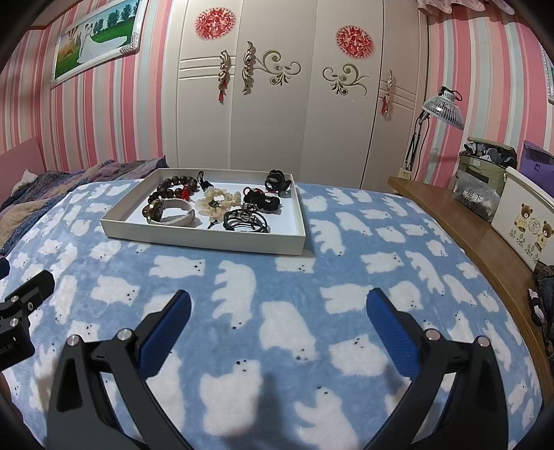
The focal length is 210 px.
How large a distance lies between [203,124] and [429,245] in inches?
44.12

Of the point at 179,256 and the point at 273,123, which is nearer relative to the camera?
the point at 179,256

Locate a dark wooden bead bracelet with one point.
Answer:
[175, 185]

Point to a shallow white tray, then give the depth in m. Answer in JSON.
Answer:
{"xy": [208, 239], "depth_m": 0.275}

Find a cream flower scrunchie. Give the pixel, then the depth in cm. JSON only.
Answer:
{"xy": [216, 203], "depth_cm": 35.5}

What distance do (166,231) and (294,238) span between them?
6.99 inches

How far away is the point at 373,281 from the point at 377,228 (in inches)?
5.58

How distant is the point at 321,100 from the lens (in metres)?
0.978

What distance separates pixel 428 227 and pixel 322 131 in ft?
2.834

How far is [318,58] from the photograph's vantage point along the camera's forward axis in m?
0.845

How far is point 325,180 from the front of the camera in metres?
1.232

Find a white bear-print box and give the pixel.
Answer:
(523, 225)

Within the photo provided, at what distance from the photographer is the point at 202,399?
0.126 metres

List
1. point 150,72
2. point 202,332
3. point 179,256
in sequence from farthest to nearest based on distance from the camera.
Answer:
point 150,72 → point 179,256 → point 202,332

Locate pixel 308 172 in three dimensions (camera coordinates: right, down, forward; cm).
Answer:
(18.0, -32.1, 120.3)

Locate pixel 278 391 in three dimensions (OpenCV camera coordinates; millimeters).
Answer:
(1, 140, 142)

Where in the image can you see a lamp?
[443, 107]

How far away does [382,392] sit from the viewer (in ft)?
0.448

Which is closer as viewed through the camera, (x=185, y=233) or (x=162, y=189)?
(x=185, y=233)

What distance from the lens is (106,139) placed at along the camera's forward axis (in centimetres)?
139.8

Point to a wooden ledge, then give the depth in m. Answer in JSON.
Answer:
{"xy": [461, 228], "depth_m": 0.430}

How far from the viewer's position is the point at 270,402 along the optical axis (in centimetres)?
13.3

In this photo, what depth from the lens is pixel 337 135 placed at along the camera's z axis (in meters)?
1.086
